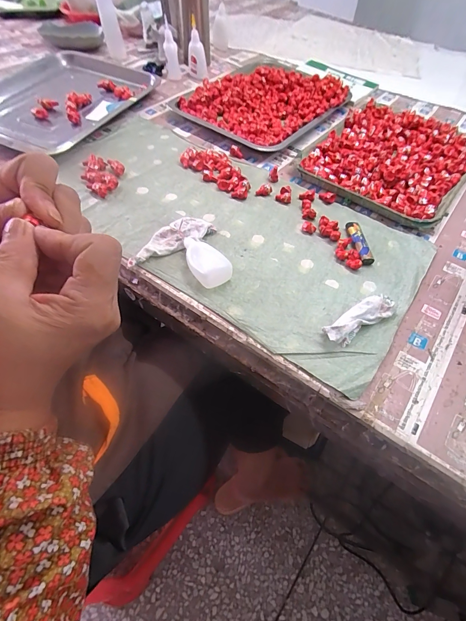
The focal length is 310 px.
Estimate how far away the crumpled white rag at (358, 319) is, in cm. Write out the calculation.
Opposite edges: (328, 340), (390, 299)
True size ≈ 8.6 cm
Apparent size = √((390 − 328)² + (340 − 299)²) = 74 px
Depth = focal length × true size / apparent size = 310 × 8.6 / 74 = 36.0 cm
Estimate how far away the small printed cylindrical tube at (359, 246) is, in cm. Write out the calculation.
Opposite edges: (349, 221), (368, 265)
True size ≈ 7.0 cm
Apparent size = √((368 − 349)² + (265 − 221)²) = 48 px
Depth = focal length × true size / apparent size = 310 × 7.0 / 48 = 45.2 cm
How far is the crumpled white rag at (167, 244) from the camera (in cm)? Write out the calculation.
Opposite edges: (128, 264), (210, 222)
True size ≈ 12.8 cm
Apparent size = √((210 − 128)² + (264 − 222)²) = 92 px
Depth = focal length × true size / apparent size = 310 × 12.8 / 92 = 43.1 cm
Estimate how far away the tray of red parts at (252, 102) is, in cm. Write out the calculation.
Opposite edges: (176, 108), (349, 90)
True size ≈ 36.5 cm
Apparent size = √((349 − 176)² + (108 − 90)²) = 174 px
Depth = focal length × true size / apparent size = 310 × 36.5 / 174 = 65.0 cm
